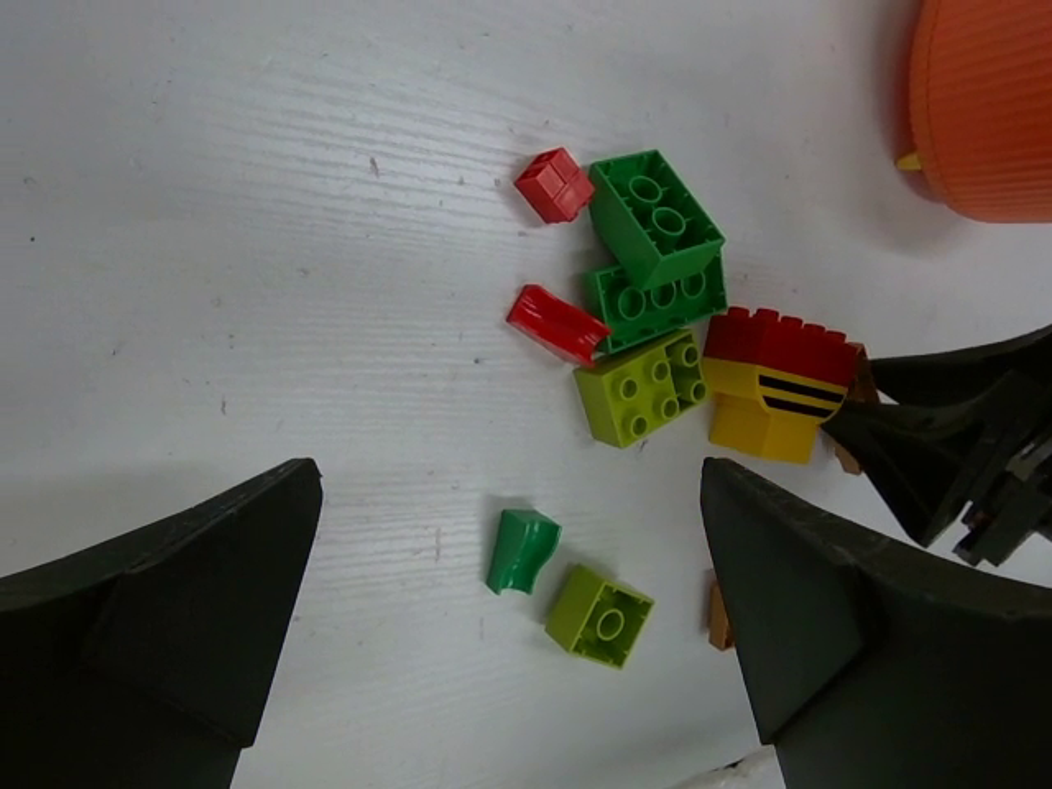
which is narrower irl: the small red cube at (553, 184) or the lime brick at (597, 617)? the small red cube
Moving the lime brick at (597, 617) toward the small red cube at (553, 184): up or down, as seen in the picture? up
